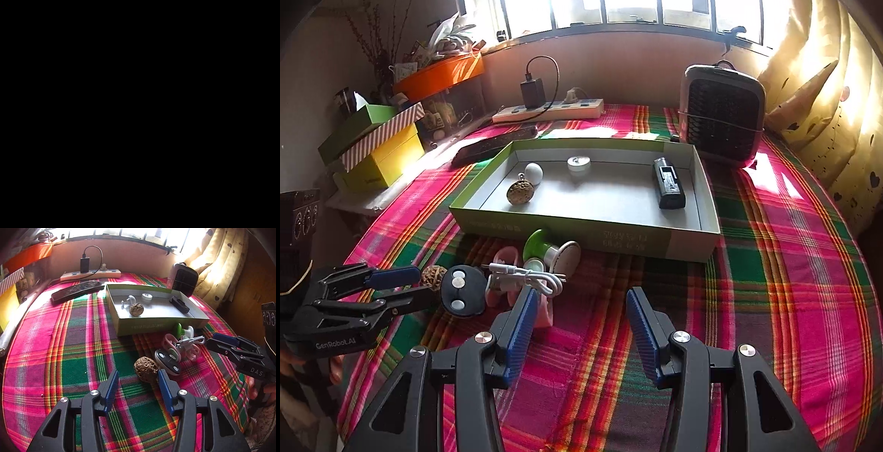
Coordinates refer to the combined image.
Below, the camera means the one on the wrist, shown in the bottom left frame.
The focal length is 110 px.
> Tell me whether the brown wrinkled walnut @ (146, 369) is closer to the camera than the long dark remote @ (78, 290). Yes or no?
yes
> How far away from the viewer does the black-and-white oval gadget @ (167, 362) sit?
around 13.1 cm
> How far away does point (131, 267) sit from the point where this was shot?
around 48.1 cm
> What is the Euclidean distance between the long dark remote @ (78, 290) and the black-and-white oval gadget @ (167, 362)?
around 28.5 cm
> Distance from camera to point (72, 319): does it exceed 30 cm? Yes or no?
no
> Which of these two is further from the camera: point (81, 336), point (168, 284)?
point (168, 284)
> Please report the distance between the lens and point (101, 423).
around 8.7 cm
